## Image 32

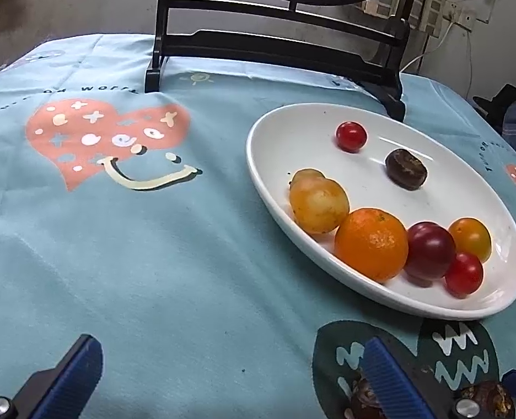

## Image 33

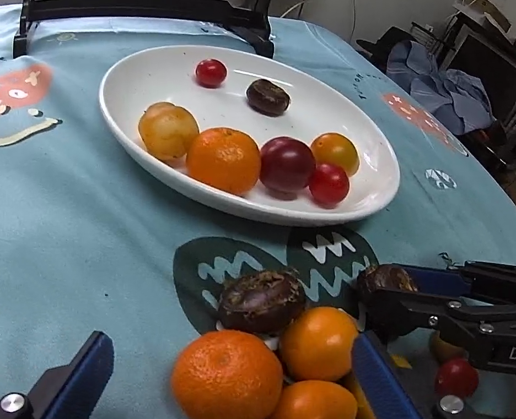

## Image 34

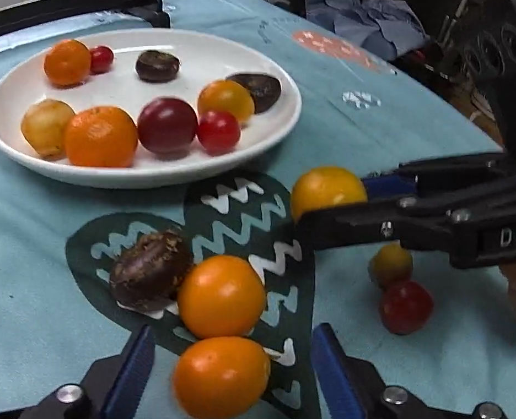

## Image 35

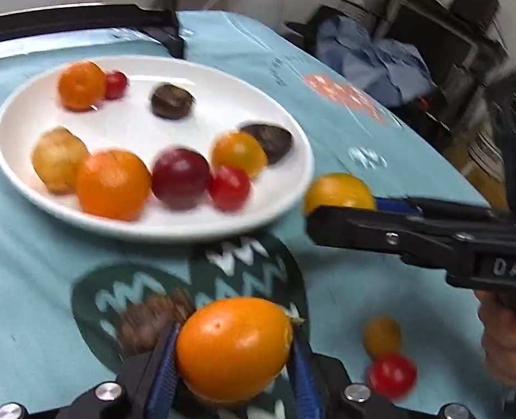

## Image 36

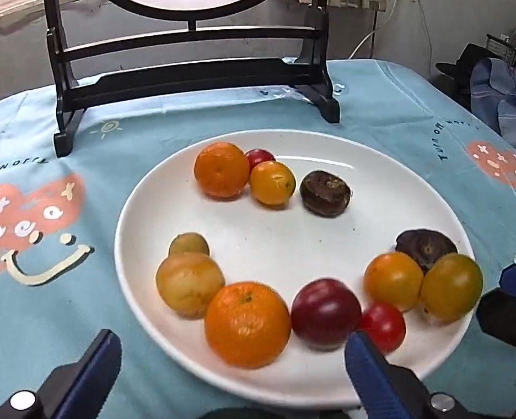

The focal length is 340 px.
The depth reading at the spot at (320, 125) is 41.8 centimeters.
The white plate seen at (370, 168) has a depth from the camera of 30.7 centimeters.
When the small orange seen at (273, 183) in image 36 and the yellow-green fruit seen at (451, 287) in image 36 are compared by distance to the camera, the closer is the yellow-green fruit.
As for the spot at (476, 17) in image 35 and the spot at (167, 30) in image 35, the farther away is the spot at (476, 17) in image 35.
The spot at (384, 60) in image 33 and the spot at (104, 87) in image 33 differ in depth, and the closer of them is the spot at (104, 87) in image 33.
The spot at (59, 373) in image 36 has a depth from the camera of 7.5 centimeters.
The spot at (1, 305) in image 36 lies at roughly 18.5 centimeters from the camera.
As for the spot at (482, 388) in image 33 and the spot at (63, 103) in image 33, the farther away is the spot at (63, 103) in image 33.
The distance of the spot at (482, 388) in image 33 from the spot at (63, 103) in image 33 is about 39.7 centimeters.
